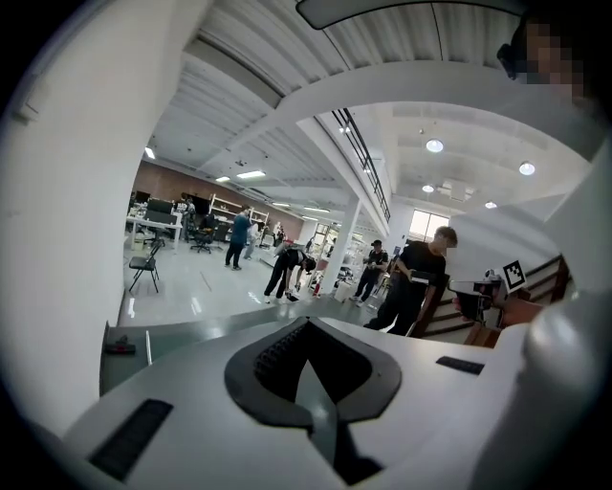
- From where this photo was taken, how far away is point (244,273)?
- Around 3.77 metres
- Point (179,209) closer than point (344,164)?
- No
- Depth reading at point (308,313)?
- Around 2.25 metres
